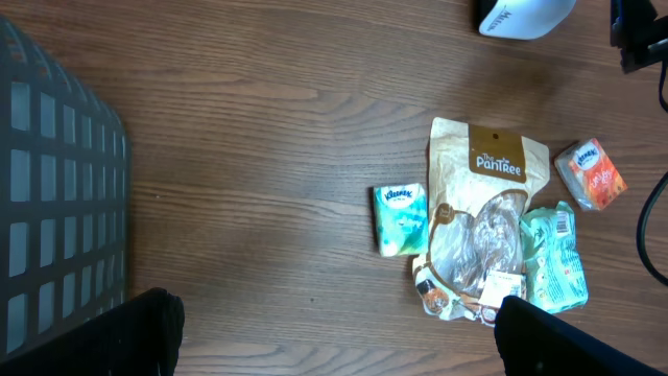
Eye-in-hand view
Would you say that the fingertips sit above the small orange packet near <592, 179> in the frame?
no
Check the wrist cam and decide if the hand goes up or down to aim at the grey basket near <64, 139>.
up
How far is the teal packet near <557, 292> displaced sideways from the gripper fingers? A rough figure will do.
right 26 centimetres
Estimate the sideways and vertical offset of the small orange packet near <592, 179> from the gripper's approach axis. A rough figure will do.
right 31 centimetres and down 9 centimetres
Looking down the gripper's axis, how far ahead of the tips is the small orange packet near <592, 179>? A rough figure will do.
30 centimetres
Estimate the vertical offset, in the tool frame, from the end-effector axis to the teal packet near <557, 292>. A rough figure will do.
down 20 centimetres
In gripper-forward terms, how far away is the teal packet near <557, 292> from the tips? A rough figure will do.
22 centimetres
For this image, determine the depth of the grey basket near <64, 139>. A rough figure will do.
20 centimetres
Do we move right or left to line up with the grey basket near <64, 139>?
left
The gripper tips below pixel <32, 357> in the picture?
no
